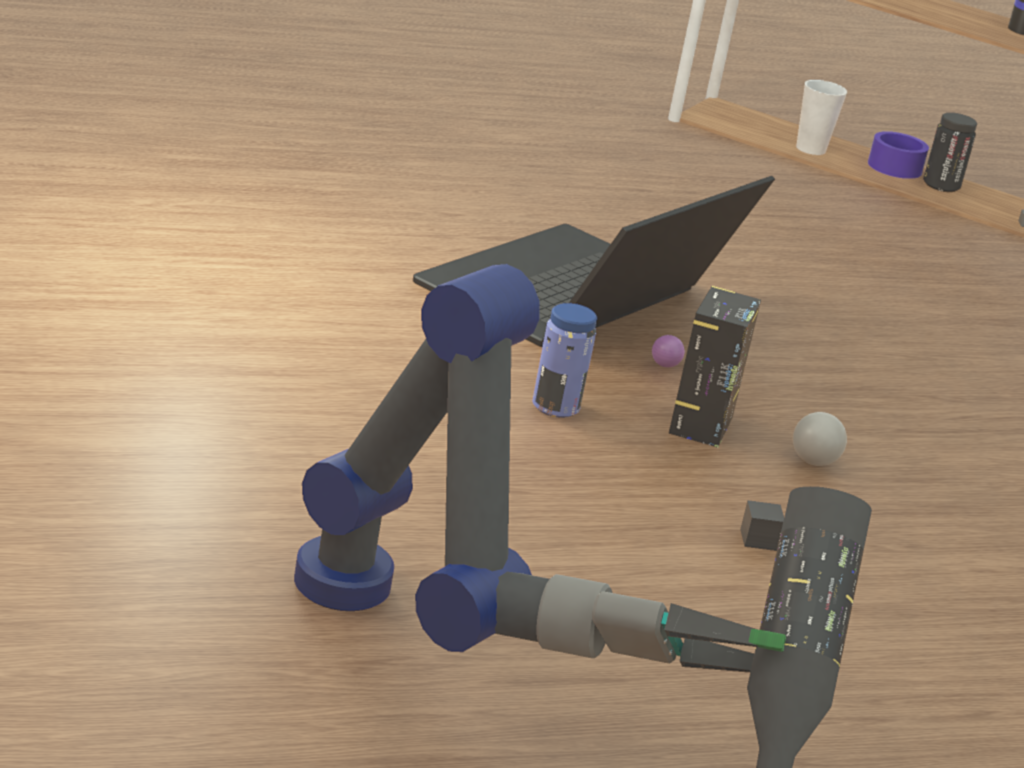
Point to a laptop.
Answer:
(626, 267)

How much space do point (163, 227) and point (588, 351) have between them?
69.6 cm

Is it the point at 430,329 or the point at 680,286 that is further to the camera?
the point at 680,286

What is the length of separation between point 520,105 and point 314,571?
164.0 cm

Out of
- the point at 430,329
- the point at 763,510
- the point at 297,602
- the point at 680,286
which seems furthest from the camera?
the point at 680,286

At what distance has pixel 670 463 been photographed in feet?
8.494

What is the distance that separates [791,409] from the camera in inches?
109.36

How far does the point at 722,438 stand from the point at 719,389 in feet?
0.270

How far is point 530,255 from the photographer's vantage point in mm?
3055

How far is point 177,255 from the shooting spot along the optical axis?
288.3 cm

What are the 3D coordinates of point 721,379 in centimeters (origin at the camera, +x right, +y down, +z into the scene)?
(25.7, -0.6, 260.8)

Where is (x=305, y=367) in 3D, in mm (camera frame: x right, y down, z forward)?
(-257, -21, 2653)

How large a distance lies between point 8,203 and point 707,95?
4.643 feet

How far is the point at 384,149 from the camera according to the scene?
3364mm

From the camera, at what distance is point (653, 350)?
9.234ft

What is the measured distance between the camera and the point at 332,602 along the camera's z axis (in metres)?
2.175

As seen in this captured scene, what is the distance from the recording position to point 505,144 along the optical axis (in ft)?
11.402

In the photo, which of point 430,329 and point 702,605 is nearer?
point 430,329
